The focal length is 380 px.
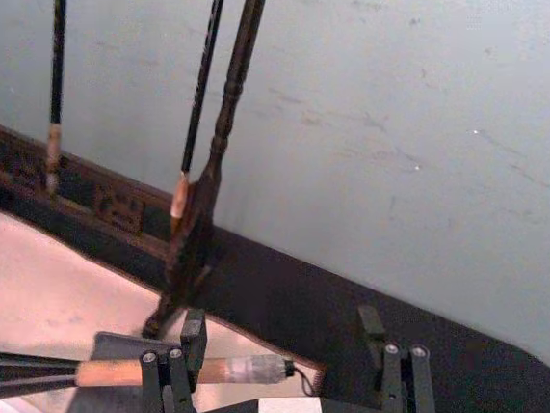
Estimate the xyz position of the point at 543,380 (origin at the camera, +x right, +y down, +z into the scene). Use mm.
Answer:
(268, 173, 387)

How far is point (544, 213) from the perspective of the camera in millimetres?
387

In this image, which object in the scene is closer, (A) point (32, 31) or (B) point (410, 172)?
(B) point (410, 172)

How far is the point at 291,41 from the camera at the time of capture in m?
0.399

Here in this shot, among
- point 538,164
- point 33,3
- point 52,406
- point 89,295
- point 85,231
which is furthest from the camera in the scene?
point 33,3

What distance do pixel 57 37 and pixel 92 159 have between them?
0.284 m

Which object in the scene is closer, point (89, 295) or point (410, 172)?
point (89, 295)

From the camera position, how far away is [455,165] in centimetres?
39.5

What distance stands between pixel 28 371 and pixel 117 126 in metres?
0.365

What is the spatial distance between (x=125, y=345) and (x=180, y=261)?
0.075 m

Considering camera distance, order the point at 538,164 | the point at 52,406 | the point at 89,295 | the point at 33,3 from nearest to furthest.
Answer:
1. the point at 52,406
2. the point at 89,295
3. the point at 538,164
4. the point at 33,3

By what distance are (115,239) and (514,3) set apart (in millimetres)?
447

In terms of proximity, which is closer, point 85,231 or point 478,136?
point 478,136

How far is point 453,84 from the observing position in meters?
0.370

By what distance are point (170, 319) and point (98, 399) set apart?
0.362 ft

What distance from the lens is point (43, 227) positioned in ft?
1.298

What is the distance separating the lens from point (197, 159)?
481 mm

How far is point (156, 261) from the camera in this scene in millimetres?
394

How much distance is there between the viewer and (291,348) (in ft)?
1.126

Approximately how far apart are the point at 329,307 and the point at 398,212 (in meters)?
0.130

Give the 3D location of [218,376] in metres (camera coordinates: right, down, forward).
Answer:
(-0.031, 0.091, 0.204)

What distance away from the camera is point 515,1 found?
334 millimetres

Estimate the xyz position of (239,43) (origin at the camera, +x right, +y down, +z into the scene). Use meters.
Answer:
(-0.023, -0.106, 0.245)
